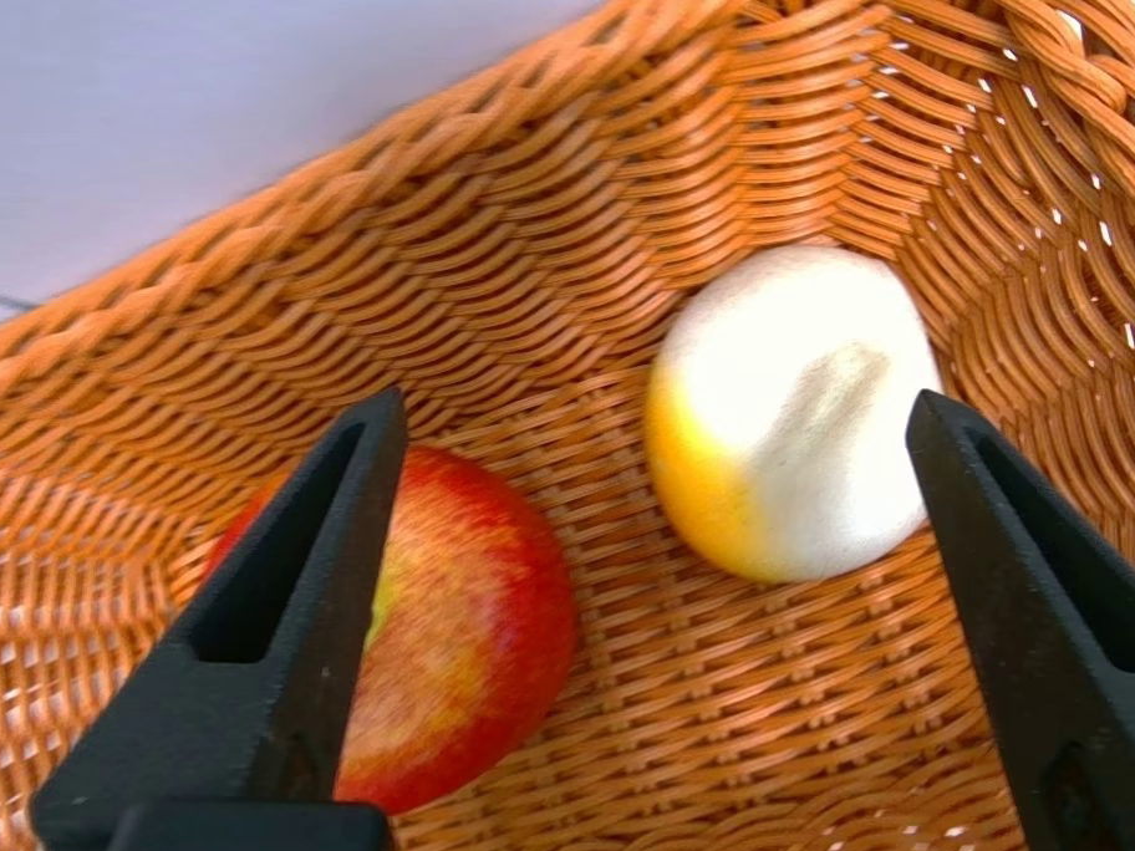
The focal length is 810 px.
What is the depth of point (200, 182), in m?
0.158
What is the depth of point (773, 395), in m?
0.166
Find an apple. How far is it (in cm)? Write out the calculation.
Position in the image: (474, 617)
Edges: (436, 798), (504, 482)
Span in pixels = sqrt((504 - 436)**2 + (798 - 482)**2) = 323 px
Real span ~ 6.3 cm
Depth = focal length * real span / span in pixels = 810 * 6.3 / 323 = 15.8 cm
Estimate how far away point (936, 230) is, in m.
0.171
